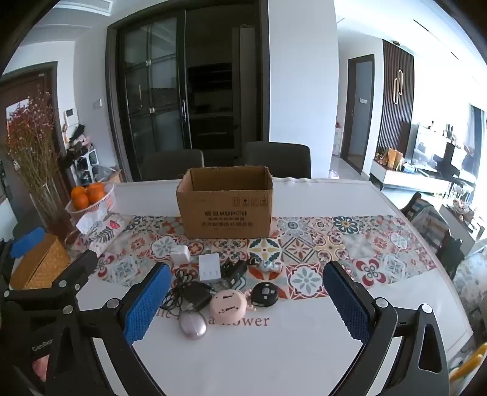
1. Tell me how far into the scene the patterned packet sits, measured from the camera.
about 0.462 m
2. The brown cardboard box at 222,202 width?
about 0.226 m
3. Tell me how far into the scene the patterned tile-print runner sits, measured from the camera.
about 0.449 m
4. From where this photo was taken, how far away is the brown cardboard box at 222,202?
about 0.435 m
